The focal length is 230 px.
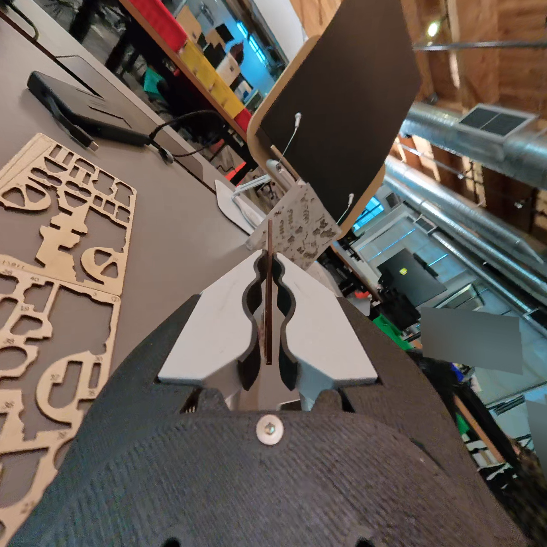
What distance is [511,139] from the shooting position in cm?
233.7

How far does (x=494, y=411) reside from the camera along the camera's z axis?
96.37 inches

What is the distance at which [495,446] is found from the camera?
4.072 feet

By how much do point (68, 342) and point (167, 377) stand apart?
120mm

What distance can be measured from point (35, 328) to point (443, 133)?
427.1cm

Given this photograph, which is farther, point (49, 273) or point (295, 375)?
point (49, 273)

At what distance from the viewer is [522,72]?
2.623 m

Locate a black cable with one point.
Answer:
[73,129]

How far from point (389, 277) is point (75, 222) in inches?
168.80

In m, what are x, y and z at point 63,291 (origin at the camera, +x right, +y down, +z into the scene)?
(-0.141, 0.012, 0.154)

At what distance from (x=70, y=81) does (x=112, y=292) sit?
0.355 m

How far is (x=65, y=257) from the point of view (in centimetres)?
16.5

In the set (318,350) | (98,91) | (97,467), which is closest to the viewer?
(97,467)

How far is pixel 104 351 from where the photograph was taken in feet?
0.492

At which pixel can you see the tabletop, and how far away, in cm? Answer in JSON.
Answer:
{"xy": [177, 213], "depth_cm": 33.2}

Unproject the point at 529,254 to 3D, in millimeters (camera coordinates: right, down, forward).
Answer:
(4183, -309, 3746)

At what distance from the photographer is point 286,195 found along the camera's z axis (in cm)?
43.2

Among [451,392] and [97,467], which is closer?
[97,467]

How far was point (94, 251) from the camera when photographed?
0.608 feet
